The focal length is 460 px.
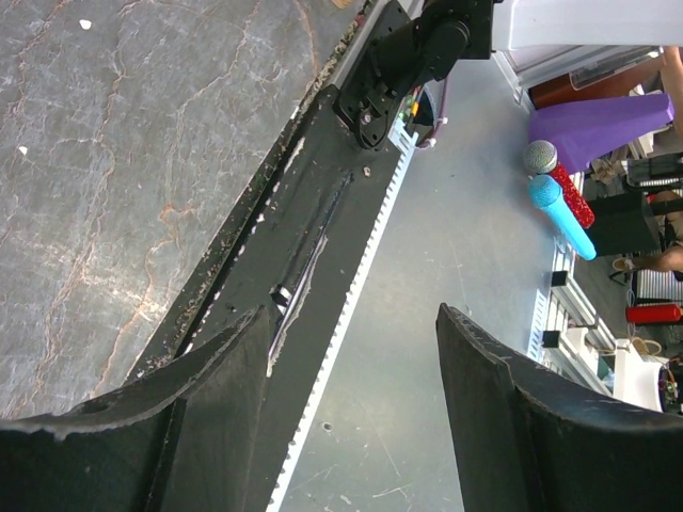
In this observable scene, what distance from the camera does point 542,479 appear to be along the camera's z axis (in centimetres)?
6.3

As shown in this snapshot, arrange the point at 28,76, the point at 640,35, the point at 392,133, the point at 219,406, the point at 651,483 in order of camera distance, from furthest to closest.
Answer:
the point at 392,133, the point at 640,35, the point at 28,76, the point at 219,406, the point at 651,483

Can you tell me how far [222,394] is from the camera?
0.308 feet

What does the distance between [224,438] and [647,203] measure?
3.552m

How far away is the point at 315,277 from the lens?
40.9 centimetres

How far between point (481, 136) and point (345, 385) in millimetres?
431

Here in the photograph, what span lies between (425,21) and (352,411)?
0.360 meters

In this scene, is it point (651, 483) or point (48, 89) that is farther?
point (48, 89)

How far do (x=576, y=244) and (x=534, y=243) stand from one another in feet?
0.382

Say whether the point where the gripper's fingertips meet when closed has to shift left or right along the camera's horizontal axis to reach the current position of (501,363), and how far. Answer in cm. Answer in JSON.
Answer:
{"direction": "right", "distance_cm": 2.9}

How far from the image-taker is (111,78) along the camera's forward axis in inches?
12.39

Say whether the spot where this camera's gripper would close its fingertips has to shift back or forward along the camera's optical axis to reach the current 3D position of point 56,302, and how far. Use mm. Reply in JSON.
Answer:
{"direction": "forward", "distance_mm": 125}

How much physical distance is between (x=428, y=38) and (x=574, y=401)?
41.8 cm

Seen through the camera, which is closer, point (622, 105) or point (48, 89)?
point (48, 89)

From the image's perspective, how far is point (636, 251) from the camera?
3.037 metres

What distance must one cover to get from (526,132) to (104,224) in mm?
695

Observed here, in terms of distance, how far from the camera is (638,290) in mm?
3952

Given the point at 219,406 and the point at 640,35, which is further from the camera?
the point at 640,35

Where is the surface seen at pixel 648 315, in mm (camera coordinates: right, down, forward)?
(2641, 510, 3844)

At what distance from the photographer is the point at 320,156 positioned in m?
0.436

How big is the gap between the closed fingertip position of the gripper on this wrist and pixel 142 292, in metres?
0.210

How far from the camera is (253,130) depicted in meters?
0.389

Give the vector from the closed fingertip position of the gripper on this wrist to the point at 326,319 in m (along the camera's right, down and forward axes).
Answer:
(-0.017, 0.037, 0.261)

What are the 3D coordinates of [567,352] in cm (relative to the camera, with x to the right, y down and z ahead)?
(35.7, 15.3, 71.3)

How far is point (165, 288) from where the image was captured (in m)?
0.320

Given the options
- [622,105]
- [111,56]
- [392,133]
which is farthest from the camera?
[622,105]

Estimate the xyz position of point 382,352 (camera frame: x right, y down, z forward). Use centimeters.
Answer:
(4.1, 9.5, 45.4)
